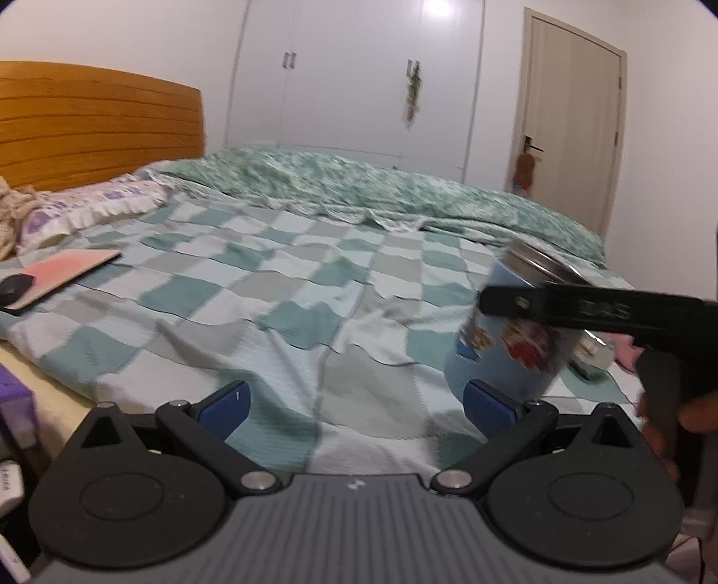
* **farther from lens, the surface at [522, 287] or the surface at [620, 254]:** surface at [620, 254]
* **depth to the surface at [256, 131] (meters):** 2.13
* **the surface at [122, 153] camera distance (meters):** 1.14
* **3D distance between the surface at [440, 146] and the surface at [574, 123] (meters):** 1.05
* **estimated depth of the surface at [574, 123] (meters):** 1.78
